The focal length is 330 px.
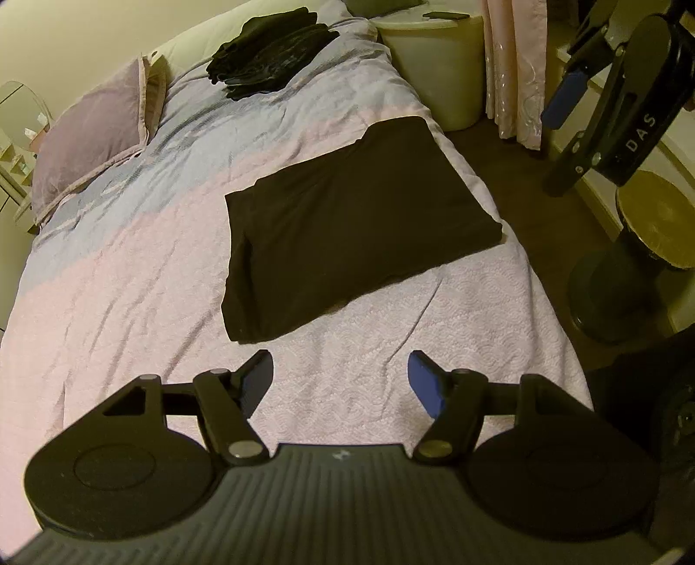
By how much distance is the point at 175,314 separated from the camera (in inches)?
15.53

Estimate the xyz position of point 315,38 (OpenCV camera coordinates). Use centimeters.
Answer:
(-8.2, -74.7, 75.6)

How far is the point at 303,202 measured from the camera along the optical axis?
398 millimetres

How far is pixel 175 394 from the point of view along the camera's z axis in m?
0.083

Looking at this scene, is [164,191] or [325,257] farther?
[164,191]

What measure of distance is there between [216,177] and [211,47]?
2.941 ft

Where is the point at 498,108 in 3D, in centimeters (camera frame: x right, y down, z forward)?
(64.2, -73.1, 106.1)

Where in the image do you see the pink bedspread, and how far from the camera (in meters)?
[130,269], 0.492 meters

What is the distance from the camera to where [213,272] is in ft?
1.353

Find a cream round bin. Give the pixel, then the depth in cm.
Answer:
(444, 65), 100.0 cm

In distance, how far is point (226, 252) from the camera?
1.404 ft

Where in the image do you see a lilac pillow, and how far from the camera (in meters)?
(96, 140), 0.808 meters

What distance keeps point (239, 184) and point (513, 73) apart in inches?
41.65

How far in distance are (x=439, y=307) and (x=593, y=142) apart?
21.1 centimetres

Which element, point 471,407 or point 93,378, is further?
point 93,378

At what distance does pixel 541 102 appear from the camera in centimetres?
84.7

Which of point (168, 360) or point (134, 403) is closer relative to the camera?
point (134, 403)

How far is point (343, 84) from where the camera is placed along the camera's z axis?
62.9 cm

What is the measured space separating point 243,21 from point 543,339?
1412 millimetres

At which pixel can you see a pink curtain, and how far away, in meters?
(516, 69), 0.837 meters

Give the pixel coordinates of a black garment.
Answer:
(348, 227)

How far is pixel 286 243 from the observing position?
1.231 feet

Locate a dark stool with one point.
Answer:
(642, 243)
